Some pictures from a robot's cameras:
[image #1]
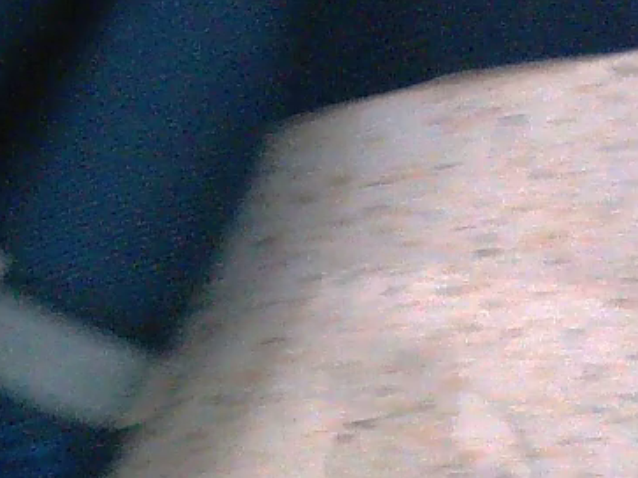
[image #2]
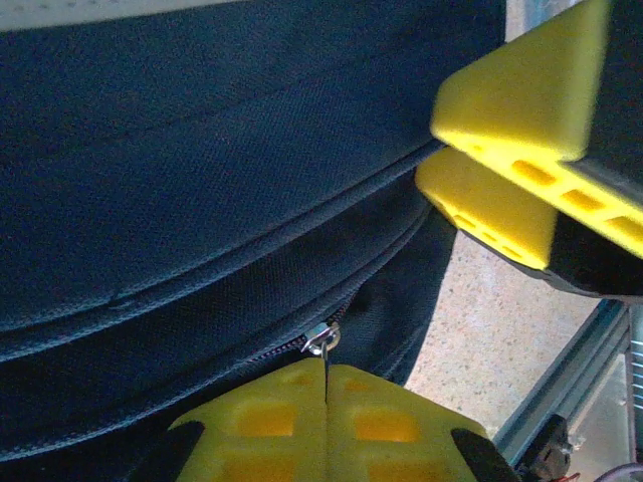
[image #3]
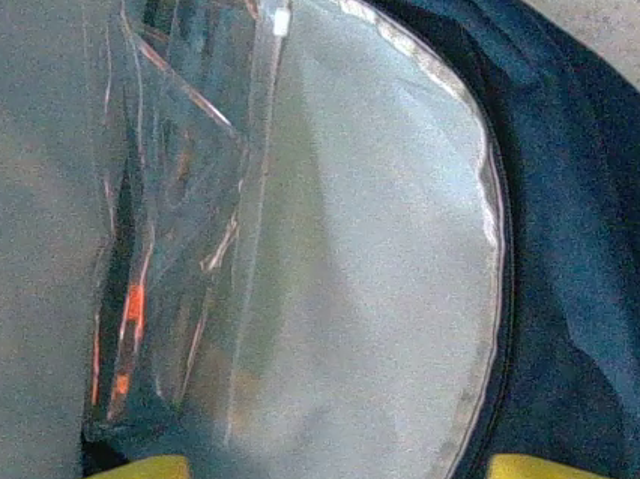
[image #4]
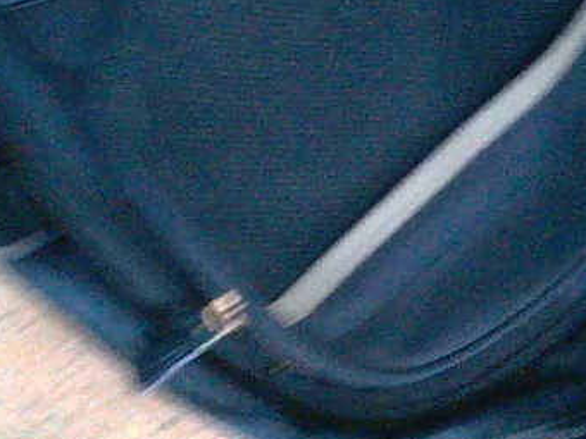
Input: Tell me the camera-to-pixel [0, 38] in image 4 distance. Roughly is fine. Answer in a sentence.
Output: The distance between the lens and pixel [0, 38] in image 4 is 20 centimetres.
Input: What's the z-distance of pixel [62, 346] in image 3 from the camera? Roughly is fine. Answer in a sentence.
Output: Along the camera's viewing axis, pixel [62, 346] in image 3 is 26 centimetres out.
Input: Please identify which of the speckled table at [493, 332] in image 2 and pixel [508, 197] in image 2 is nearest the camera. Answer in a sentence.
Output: Checking the speckled table at [493, 332] in image 2 against pixel [508, 197] in image 2, the one with less depth is pixel [508, 197] in image 2.
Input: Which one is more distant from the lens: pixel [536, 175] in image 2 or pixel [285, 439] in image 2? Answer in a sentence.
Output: In terms of distance to the camera, between pixel [536, 175] in image 2 and pixel [285, 439] in image 2 the larger belongs to pixel [536, 175] in image 2.
